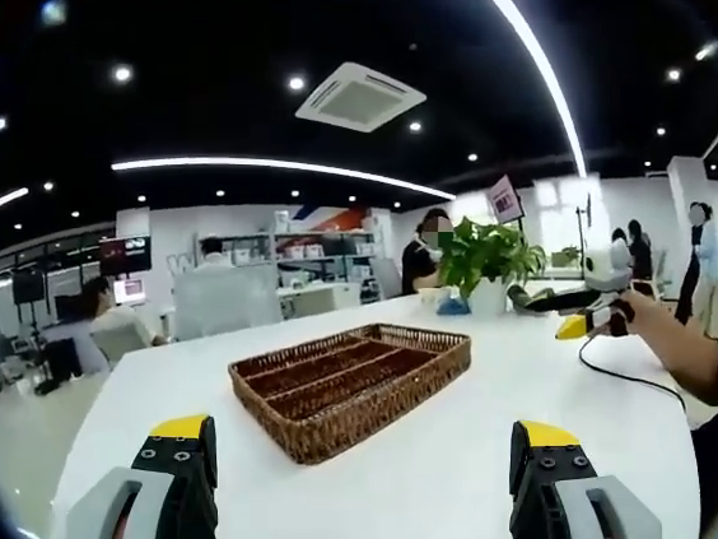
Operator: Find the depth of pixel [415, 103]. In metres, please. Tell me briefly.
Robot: I'd estimate 2.21 m.
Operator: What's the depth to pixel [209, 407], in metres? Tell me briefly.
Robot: 0.34 m.
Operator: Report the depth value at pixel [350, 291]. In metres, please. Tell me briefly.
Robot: Depth: 3.37 m.
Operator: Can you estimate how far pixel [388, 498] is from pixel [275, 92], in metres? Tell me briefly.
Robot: Approximately 3.00 m.
